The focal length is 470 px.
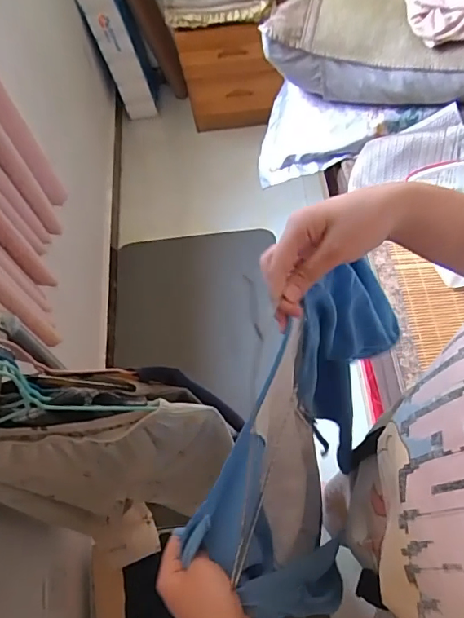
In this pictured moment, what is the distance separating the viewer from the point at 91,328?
5.391 feet

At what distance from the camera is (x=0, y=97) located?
2.593 ft

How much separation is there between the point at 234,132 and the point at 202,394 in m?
1.586

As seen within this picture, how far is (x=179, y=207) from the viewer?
1898 mm

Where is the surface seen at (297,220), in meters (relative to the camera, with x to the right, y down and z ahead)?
(0.053, -0.067, 0.388)

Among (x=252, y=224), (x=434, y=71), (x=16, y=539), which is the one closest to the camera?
(x=16, y=539)

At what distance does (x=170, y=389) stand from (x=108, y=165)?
4.698 ft

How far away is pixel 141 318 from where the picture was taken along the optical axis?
1701 millimetres

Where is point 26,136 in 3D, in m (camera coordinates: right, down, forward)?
(-0.334, -0.273, 0.867)

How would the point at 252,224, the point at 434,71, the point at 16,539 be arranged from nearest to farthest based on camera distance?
the point at 16,539 → the point at 434,71 → the point at 252,224

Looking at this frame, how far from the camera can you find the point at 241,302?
5.689 ft

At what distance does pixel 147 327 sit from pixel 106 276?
0.242 metres

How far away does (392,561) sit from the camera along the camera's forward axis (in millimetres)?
296

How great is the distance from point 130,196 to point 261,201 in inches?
19.16

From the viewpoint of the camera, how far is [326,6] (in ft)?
3.848

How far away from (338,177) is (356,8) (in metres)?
0.349

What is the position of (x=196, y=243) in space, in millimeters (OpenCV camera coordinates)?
(-125, -231, 1846)

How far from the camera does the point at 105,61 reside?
2.018m

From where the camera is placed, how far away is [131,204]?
73.94 inches

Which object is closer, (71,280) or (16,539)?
(16,539)

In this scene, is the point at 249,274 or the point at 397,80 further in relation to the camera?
the point at 249,274

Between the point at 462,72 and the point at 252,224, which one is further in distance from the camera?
the point at 252,224

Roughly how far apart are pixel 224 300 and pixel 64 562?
3.239ft
